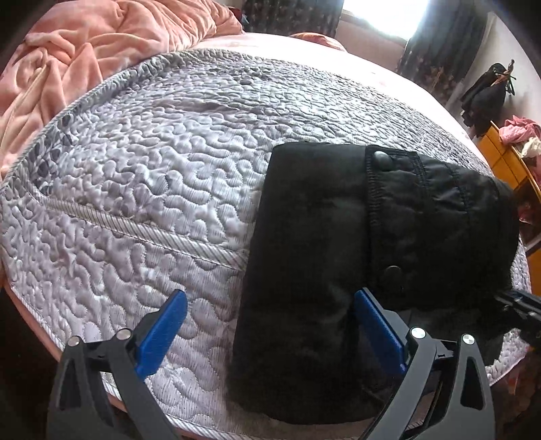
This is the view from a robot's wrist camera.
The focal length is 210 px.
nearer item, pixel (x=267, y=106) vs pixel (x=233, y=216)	Pixel (x=233, y=216)
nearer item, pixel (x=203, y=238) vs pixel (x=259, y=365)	Pixel (x=259, y=365)
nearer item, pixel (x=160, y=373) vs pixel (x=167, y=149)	Pixel (x=160, y=373)
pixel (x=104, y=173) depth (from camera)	19.6 cm
